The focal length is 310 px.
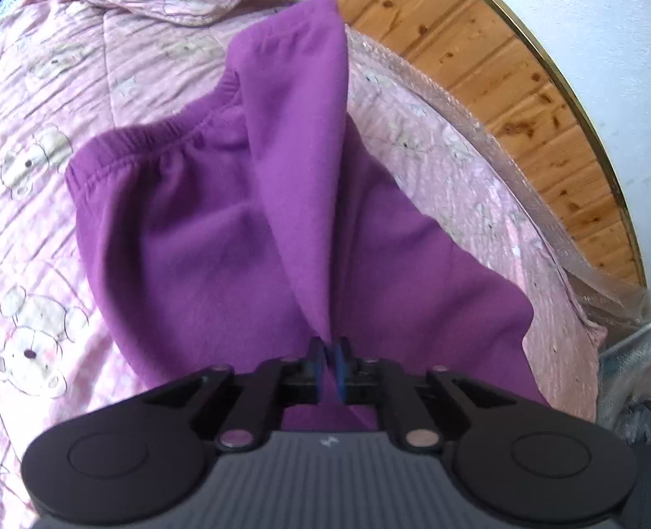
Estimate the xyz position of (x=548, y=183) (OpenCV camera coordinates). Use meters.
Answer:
(0.397, -0.148, 0.440)

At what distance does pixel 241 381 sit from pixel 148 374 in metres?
0.078

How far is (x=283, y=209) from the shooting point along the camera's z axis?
0.548 feet

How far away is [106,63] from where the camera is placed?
20.0cm

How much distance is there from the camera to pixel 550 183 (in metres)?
0.439

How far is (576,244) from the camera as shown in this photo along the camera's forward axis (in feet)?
1.613

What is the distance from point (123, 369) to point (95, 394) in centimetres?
2.3

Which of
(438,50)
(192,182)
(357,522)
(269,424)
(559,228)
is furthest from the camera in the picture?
(559,228)

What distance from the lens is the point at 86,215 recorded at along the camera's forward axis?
13.5 centimetres

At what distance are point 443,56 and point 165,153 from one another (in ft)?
1.361

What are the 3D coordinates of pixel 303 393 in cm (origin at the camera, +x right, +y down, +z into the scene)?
(-0.7, 4.1, 9.4)

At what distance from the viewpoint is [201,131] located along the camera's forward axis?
19.7 centimetres

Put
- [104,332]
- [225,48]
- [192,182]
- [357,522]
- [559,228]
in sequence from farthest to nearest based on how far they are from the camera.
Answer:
1. [559,228]
2. [225,48]
3. [192,182]
4. [104,332]
5. [357,522]

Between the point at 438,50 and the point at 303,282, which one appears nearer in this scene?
the point at 303,282

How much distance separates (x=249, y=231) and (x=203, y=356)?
0.078m

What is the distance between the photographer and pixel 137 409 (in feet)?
0.199

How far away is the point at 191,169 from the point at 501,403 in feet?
0.677

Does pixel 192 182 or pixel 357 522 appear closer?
pixel 357 522

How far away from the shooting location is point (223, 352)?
0.156m

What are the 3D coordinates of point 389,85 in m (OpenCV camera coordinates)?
(0.099, -0.283, 0.425)

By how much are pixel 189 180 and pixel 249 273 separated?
75mm

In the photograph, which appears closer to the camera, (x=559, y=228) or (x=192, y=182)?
(x=192, y=182)

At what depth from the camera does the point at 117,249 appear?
139 mm
